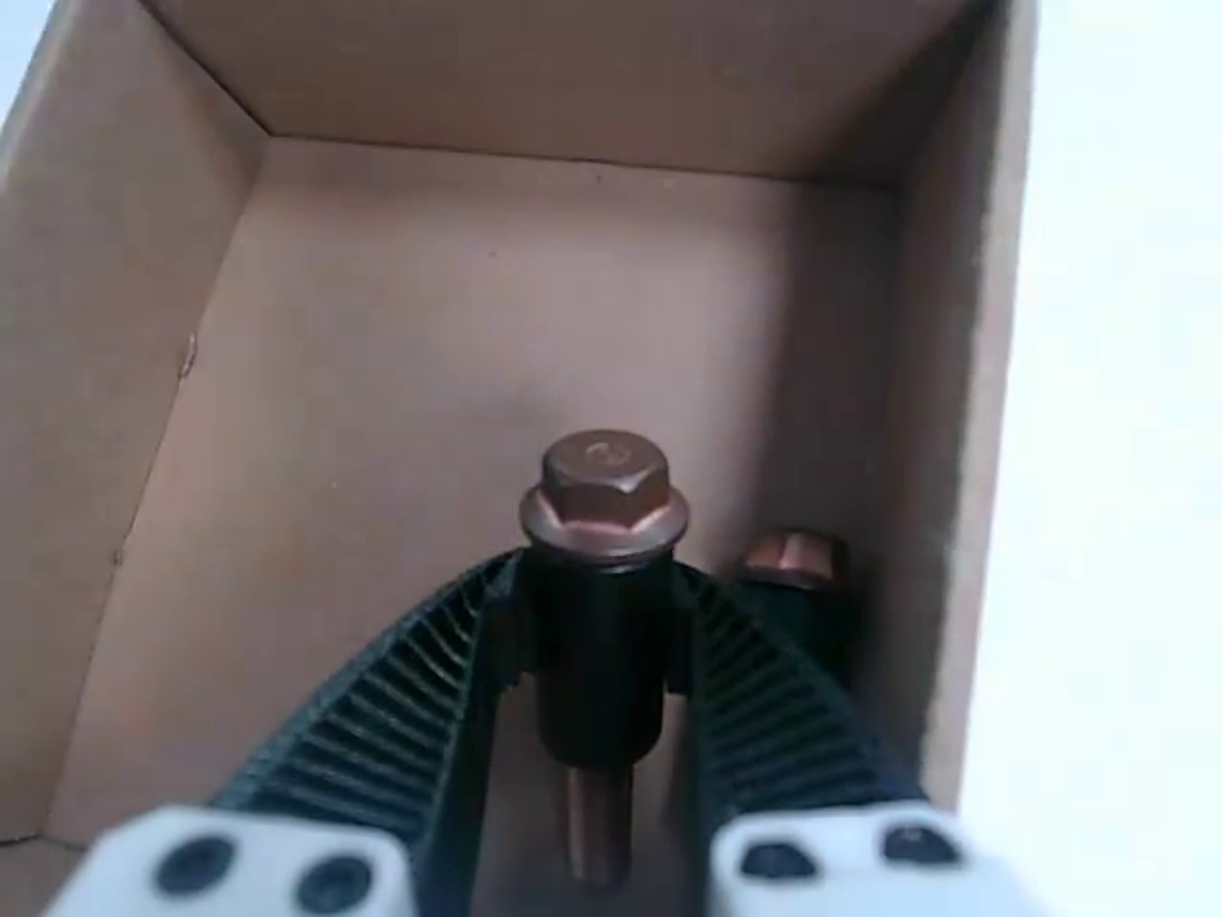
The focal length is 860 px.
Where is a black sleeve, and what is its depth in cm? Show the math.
Location: (594, 661)
Opposite edges: (533, 659), (669, 659)
Size in pixels = 669 - 533 = 136 px
Actual size ≈ 2.0 cm
Depth = focal length × actual size / size in pixels = 860 × 2.0 / 136 = 12.6 cm
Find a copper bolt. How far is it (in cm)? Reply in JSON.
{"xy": [606, 488], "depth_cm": 11.1}
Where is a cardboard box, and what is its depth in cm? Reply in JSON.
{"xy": [438, 363], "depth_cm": 17.2}
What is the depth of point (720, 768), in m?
0.09
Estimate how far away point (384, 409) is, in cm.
17.1
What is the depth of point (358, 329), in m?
0.18
